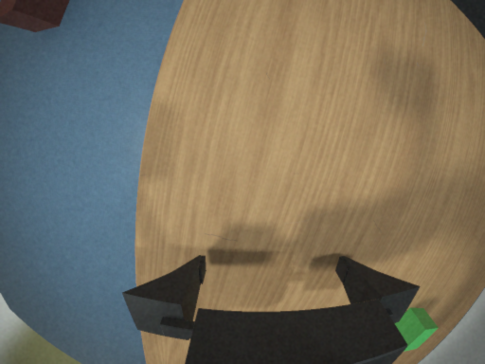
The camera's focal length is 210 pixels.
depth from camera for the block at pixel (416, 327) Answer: 138mm
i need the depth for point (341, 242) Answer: 136mm
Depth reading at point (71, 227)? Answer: 1155mm
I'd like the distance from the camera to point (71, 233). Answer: 1169mm
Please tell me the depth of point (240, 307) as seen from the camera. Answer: 154mm
